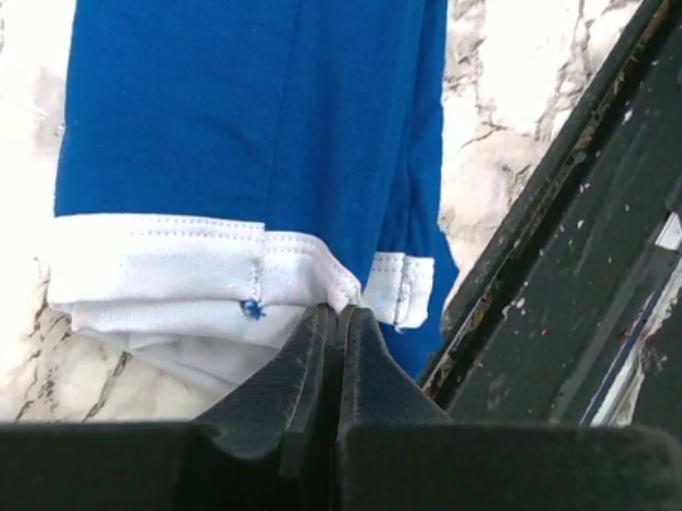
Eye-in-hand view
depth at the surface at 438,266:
16.5 cm.
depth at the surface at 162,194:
13.6 cm.
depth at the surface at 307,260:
14.4 cm.
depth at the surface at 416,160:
16.7 cm.
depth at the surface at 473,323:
21.0 cm.
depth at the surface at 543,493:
3.1 cm.
